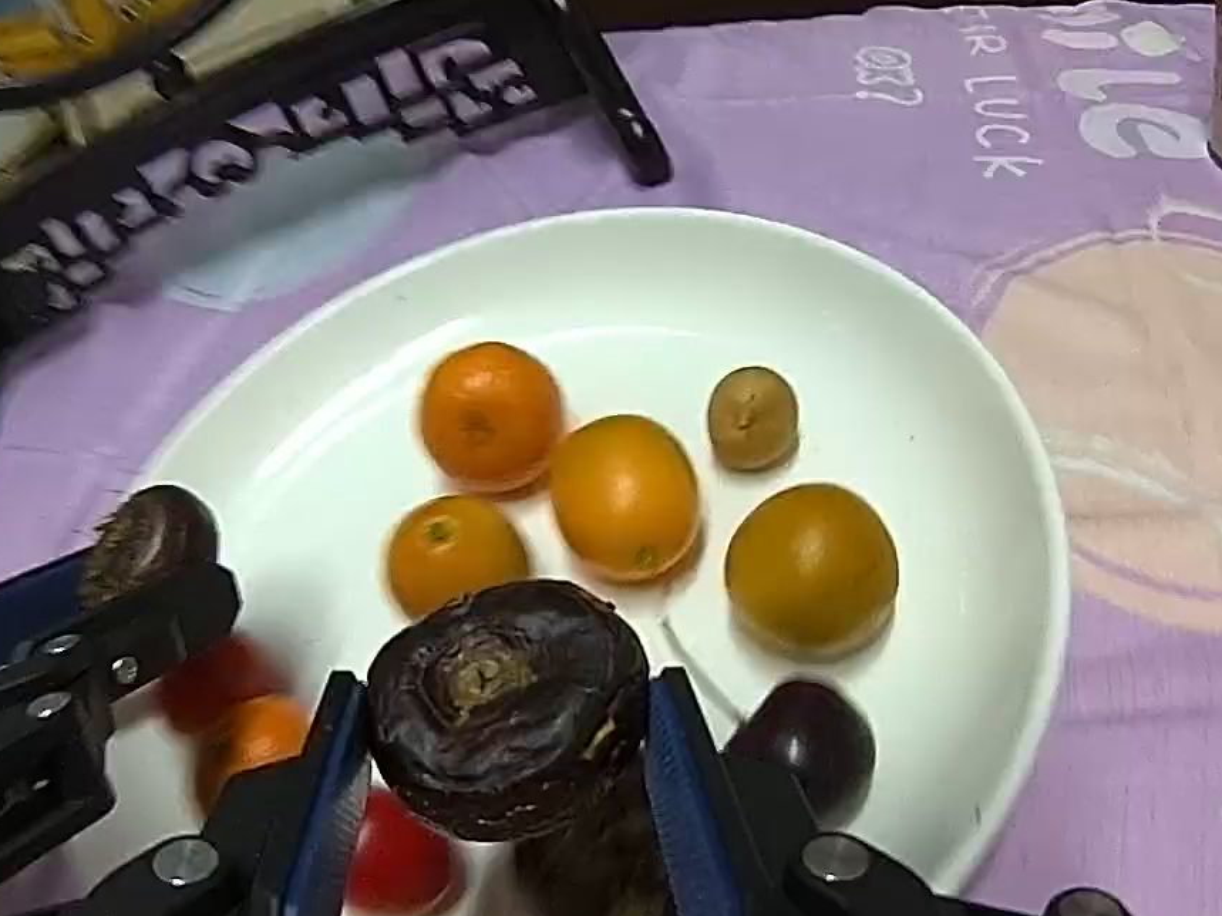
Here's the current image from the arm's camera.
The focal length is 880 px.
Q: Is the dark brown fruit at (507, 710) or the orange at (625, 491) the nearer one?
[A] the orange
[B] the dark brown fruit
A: B
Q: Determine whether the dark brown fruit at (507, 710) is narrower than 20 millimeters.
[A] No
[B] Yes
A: A
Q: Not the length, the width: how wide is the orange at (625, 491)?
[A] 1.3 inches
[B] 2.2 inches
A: A
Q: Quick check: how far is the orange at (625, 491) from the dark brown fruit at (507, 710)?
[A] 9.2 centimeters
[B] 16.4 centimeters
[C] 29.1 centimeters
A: A
